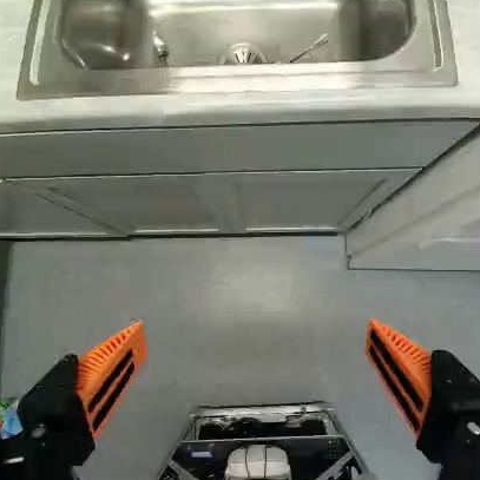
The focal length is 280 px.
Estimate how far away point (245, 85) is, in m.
0.392
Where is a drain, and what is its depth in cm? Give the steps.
Location: (241, 53)
Edges: (224, 53), (263, 53)
Size in the image = 263 - 224 = 39 px
True size ≈ 8.8 cm
Distance from the camera = focal length × true size / size in the image = 280 × 8.8 / 39 = 63.2 cm
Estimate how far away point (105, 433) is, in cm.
116.1
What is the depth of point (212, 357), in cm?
118.8
